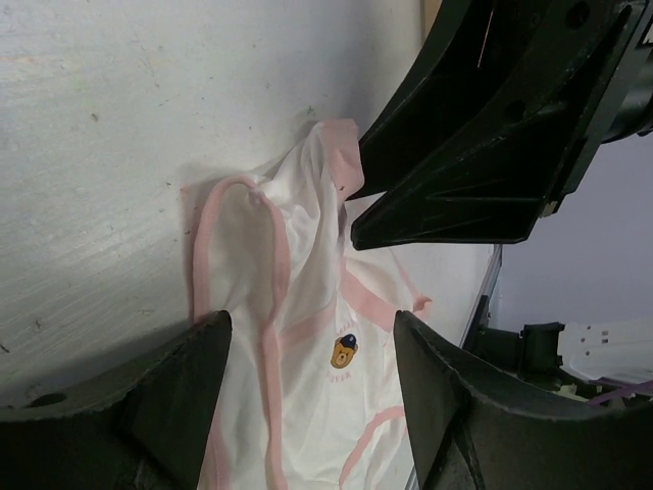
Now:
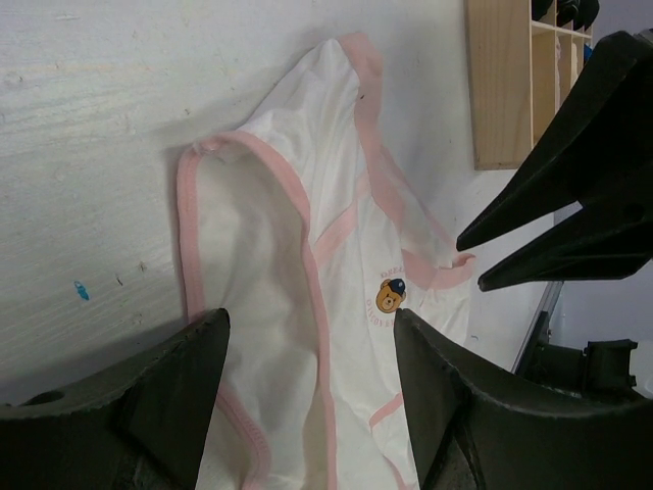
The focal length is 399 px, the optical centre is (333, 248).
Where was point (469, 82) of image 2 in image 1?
hidden
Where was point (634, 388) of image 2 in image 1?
[561, 367]
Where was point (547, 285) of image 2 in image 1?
[487, 267]
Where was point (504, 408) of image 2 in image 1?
on the gripper
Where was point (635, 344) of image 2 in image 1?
[562, 326]
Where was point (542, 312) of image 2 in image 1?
[482, 296]
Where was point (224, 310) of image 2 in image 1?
on the gripper
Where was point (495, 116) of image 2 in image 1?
hidden
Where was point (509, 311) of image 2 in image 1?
[455, 300]
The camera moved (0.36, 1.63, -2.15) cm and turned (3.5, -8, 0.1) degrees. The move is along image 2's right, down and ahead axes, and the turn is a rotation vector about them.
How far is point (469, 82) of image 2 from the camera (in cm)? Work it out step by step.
In image 1: hidden, so can't triangulate
Depth by eye ≈ 34.8 cm
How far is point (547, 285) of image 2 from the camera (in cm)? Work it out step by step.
In image 1: (487, 267)
Lens distortion: small
Without the rotation = (487, 267) rotated by (-3.5, 8, -0.1) degrees = (556, 293)
Shift in x = 556 − 547 = 9 px, too small to triangulate
Depth by eye ≈ 71.7 cm
